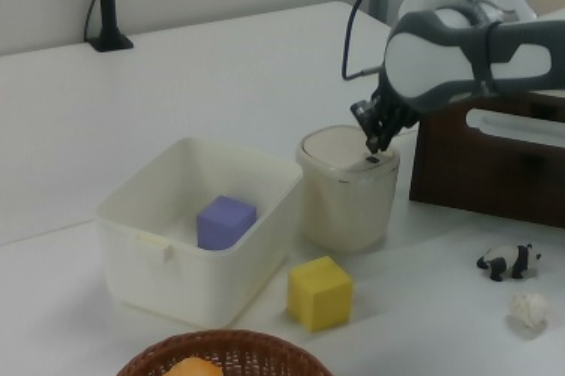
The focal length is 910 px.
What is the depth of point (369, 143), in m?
1.223
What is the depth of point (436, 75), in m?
0.898
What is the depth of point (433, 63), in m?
0.895
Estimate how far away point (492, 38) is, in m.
0.838
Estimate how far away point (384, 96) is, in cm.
113.1
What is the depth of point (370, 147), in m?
1.227
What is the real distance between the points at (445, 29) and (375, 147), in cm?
35.4
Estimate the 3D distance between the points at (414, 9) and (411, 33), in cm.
12.5
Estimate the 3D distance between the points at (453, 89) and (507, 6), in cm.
12.7
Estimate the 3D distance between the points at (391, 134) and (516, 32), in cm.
41.7
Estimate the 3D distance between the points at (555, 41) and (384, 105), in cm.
38.0
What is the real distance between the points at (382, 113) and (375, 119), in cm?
4.2
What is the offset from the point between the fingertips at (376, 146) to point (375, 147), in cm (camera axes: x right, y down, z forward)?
-0.2, 0.4, -2.1
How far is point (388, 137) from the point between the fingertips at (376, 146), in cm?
2.7
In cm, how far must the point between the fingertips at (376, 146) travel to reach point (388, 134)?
3.0
